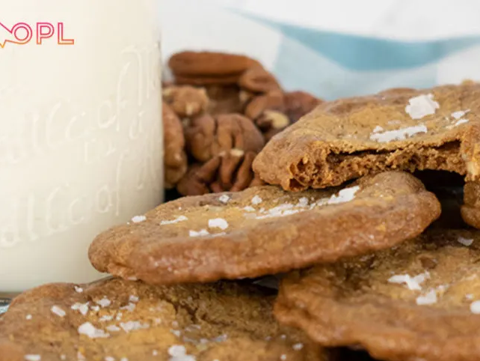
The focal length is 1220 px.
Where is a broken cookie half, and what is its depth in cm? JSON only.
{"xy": [423, 135], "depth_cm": 27.1}
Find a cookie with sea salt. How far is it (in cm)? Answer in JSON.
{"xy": [460, 303], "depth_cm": 23.6}
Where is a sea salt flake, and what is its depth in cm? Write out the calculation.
Pixel: (398, 133)
Opposite edges: (371, 138), (427, 128)
Size in pixels = √((427 - 371)² + (138 - 128)²) = 57 px
Physical size ≈ 1.3 cm
Distance = focal length × physical size / size in pixels = 1220 × 1.3 / 57 = 27.8 cm
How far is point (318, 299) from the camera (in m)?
0.237
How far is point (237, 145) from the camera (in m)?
0.357
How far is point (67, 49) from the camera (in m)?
0.288
